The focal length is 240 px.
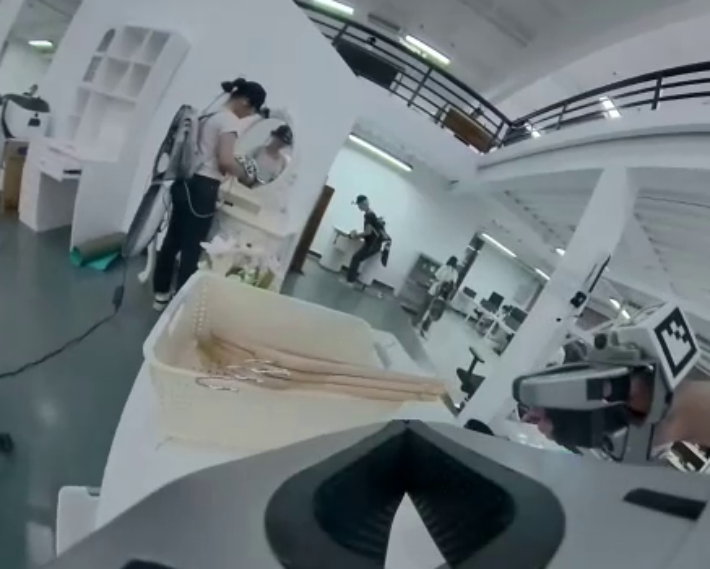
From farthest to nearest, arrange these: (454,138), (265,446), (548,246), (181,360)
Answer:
(548,246)
(454,138)
(181,360)
(265,446)

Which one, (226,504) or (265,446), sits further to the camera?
(265,446)

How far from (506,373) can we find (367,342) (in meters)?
1.523

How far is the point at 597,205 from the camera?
1.190 metres

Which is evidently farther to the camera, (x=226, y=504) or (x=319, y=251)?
(x=319, y=251)

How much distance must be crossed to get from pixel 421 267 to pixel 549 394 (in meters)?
4.672

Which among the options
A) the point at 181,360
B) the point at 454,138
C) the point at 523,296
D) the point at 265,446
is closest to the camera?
the point at 265,446

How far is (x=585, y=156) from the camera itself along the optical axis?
1.379 metres

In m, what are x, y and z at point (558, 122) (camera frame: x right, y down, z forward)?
(2.368, -2.075, 2.090)

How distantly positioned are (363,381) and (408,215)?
442.4 centimetres

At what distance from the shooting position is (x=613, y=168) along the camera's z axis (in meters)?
1.107

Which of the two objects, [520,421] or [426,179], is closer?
[520,421]

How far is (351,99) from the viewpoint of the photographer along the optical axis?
1864 millimetres

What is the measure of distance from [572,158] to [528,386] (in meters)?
2.527

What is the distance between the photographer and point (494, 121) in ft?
10.825

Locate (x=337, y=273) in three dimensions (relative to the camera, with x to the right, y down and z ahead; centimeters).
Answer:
(-32.2, -18.9, 441.7)

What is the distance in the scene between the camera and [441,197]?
434.8 centimetres

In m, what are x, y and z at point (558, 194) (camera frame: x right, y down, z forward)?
(2.452, -1.187, 2.327)

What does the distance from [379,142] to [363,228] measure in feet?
5.023

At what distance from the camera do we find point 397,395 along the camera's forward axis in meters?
0.330

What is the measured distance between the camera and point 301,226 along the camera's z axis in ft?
6.913

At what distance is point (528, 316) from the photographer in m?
1.457

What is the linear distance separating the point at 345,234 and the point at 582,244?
3.410m
